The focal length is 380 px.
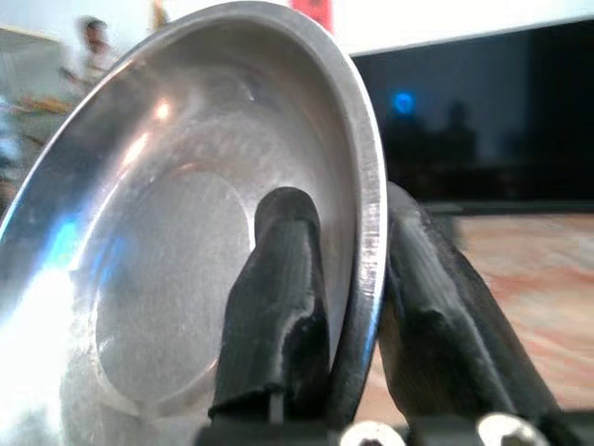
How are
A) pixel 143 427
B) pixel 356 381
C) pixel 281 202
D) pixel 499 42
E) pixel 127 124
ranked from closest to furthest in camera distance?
pixel 356 381
pixel 281 202
pixel 143 427
pixel 127 124
pixel 499 42

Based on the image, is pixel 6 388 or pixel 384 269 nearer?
pixel 384 269

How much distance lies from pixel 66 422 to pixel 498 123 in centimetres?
96.6

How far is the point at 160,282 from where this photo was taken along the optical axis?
14.5 cm

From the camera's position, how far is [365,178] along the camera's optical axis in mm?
71

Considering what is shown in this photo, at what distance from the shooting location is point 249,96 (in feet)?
0.46

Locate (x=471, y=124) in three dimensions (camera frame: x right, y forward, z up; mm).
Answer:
(411, 879, 228)

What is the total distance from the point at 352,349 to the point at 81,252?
6.45 inches

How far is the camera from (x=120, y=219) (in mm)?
179

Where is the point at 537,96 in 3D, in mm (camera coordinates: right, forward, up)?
(545, 839, 282)

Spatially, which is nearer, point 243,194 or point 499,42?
point 243,194

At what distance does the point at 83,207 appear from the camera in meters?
0.18

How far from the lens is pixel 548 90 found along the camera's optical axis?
0.83 metres

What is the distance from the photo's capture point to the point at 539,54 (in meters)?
0.81

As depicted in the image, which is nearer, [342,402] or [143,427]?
[342,402]

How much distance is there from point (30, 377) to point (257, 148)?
134 mm

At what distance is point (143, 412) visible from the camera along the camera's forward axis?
0.13 m

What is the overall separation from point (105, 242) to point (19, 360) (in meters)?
0.06

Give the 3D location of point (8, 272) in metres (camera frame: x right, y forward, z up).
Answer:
(-0.132, 0.168, -0.024)

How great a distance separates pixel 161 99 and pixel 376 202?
0.14 meters

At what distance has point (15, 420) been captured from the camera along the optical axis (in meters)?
0.14

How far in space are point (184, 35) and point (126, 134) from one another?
60mm

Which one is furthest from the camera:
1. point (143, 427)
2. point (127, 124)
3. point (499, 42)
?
point (499, 42)
